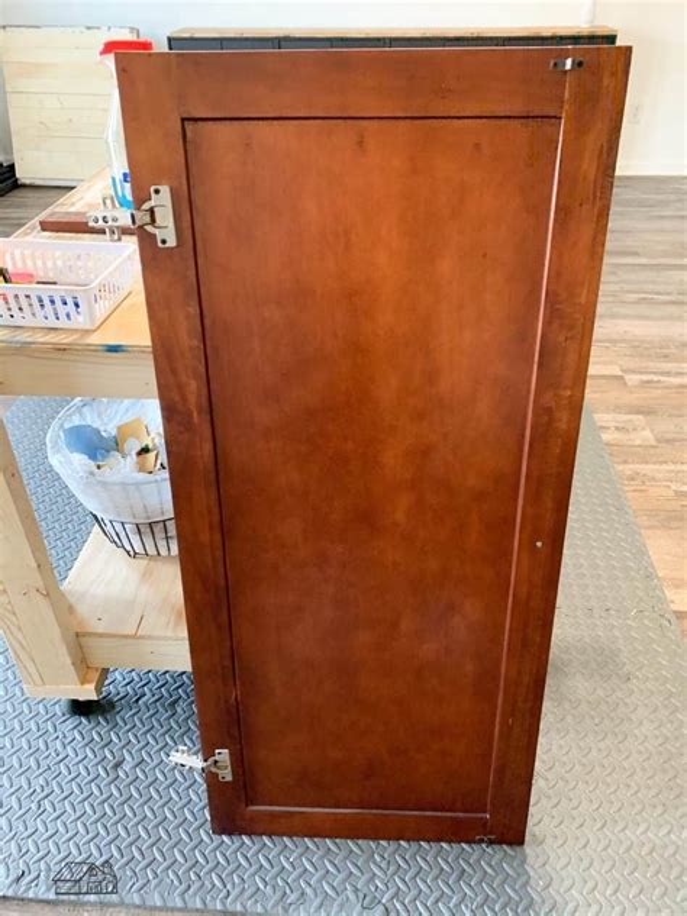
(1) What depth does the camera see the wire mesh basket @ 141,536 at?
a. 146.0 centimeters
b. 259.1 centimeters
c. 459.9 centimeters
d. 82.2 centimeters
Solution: b.
